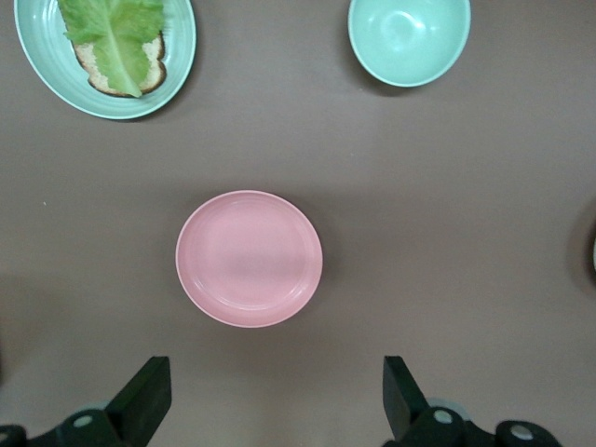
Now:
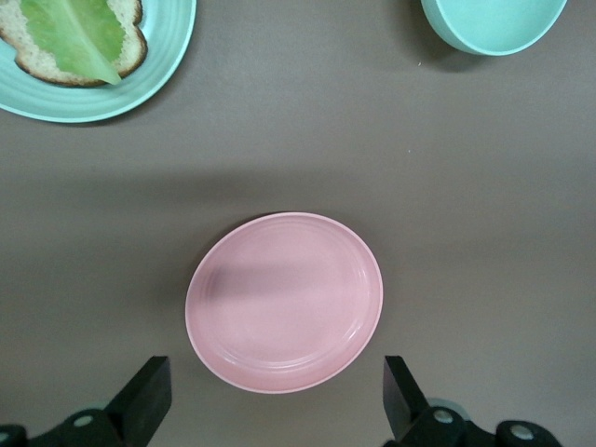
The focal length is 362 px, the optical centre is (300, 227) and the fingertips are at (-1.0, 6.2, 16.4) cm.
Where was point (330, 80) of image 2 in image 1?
[291, 99]
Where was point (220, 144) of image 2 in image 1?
[210, 140]
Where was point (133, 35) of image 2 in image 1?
[156, 66]
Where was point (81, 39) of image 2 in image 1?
[121, 70]
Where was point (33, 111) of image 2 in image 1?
[95, 111]
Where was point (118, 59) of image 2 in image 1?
[145, 81]
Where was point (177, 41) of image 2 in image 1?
[183, 69]
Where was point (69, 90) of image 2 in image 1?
[116, 99]
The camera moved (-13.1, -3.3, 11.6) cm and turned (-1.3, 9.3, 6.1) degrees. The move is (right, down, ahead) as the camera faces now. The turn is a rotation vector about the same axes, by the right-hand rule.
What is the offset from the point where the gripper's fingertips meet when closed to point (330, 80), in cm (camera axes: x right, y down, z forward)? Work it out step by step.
In image 1: (291, 99)
Lens distortion: small
Corrected for the turn = (291, 99) rotated by (1.3, -9.3, -6.1) degrees = (217, 92)
Shift in x = 217 - 330 = -113 px
Pixels from centre = 217 - 300 = -83 px
Depth = (focal length * move right - pixels from centre * move ahead) / shift = (362 * (-13.1) - (-83) * 11.6) / (-113) = (-4742.2 - (-962.8)) / (-113) = -3779.4 / (-113) = 33.4 cm
Right of the camera = (x - centre x) * depth / focal length = (330 - 300) * 33.4 / 362 = 2.8 cm
Down from the camera = (y - centre y) * depth / focal length = (80 - 227) * 33.4 / 362 = -13.6 cm
From the fingertips = (right, down, depth) - fingertips = (2.8, -13.6, 33.4) - (-1.0, 6.2, 16.4) = (3.8, -19.8, 17.0) cm
Between the fingers? no
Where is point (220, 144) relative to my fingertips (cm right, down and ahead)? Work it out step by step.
In image 1: (210, 140)
Lens distortion: small
Corrected for the turn = (210, 140) rotated by (1.3, -9.3, -6.1) degrees = (134, 140)
Shift in x = 134 - 220 = -86 px
Pixels from centre = 134 - 300 = -166 px
Depth = (focal length * move right - pixels from centre * move ahead) / shift = (362 * (-13.1) - (-166) * 11.6) / (-86) = (-4742.2 - (-1925.6)) / (-86) = -2816.6 / (-86) = 32.8 cm
Right of the camera = (x - centre x) * depth / focal length = (220 - 300) * 32.8 / 362 = -7.2 cm
Down from the camera = (y - centre y) * depth / focal length = (144 - 227) * 32.8 / 362 = -7.5 cm
From the fingertips = (right, down, depth) - fingertips = (-7.2, -7.5, 32.8) - (-1.0, 6.2, 16.4) = (-6.2, -13.7, 16.4) cm
Between the fingers? no
